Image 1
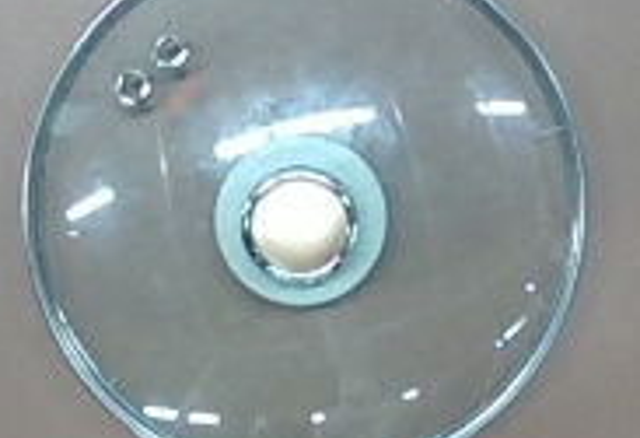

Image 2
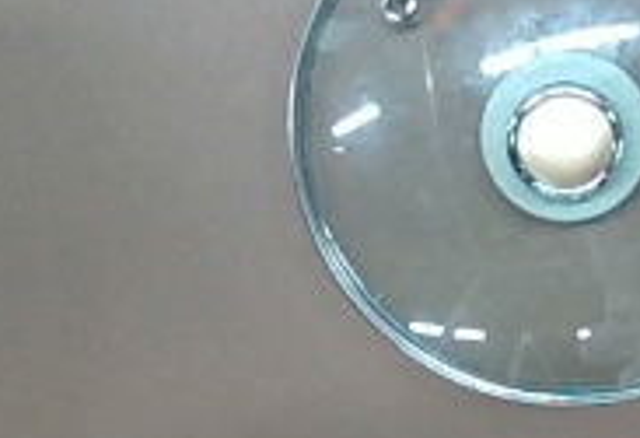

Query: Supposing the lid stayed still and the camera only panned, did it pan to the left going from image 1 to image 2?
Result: yes
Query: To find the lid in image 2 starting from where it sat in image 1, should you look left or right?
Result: right
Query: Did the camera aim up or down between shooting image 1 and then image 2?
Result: down
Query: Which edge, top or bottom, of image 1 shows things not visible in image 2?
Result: top
